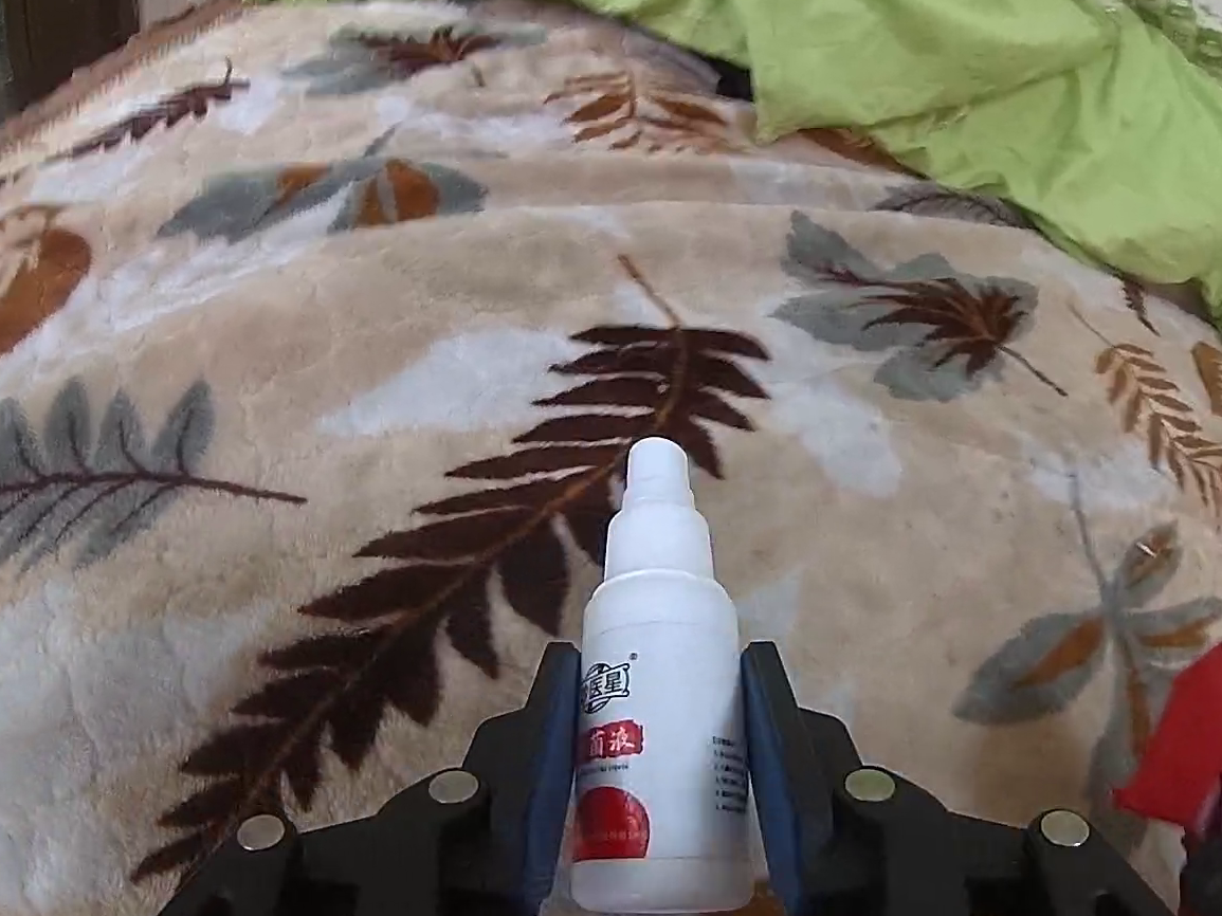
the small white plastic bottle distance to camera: 10 centimeters
